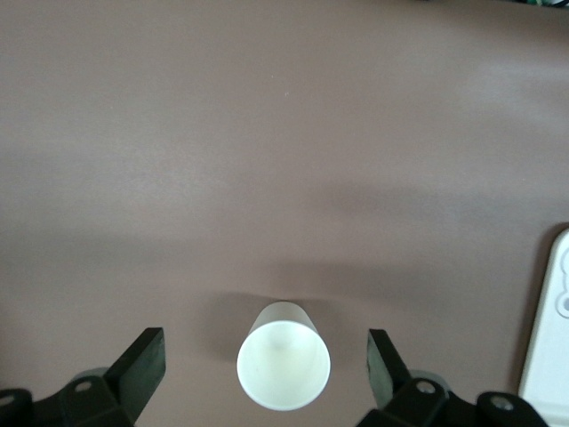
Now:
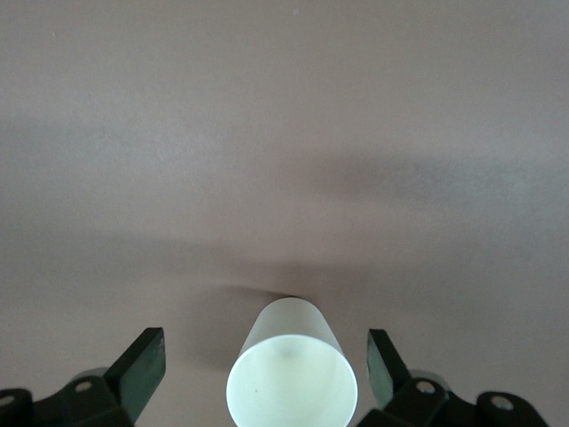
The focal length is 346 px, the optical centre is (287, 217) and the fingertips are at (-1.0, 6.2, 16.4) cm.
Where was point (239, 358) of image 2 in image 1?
[245, 339]
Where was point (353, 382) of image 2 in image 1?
[327, 362]
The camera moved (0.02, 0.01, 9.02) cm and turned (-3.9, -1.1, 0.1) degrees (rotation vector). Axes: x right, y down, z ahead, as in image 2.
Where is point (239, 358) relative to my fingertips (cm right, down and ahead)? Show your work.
In image 1: (245, 339)
Lens distortion: small
With the camera's turn undone = (245, 339) rotated by (3.9, 1.1, -0.1) degrees = (253, 313)
Shift in y = 313 − 358 = -45 px
Pixels from centre = 313 − 217 = 96 px
Depth = (focal length × move down − pixels from centre × move ahead) / shift = (346 × 0.01 − 96 × 9.02) / (-45) = (3.46 − 865.92) / (-45) = -862.46 / (-45) = 19.2 cm
Right of the camera = (x − centre x) × depth / focal length = (239 − 287) × 19.2 / 346 = -2.7 cm
Down from the camera = (y − centre y) × depth / focal length = (358 − 217) × 19.2 / 346 = 7.8 cm
From the fingertips = (right, down, depth) − fingertips = (-2.7, 7.8, 19.2) − (-1.0, 6.2, 16.4) = (-1.7, 1.6, 2.8) cm
Is that point where the fingertips would close? no
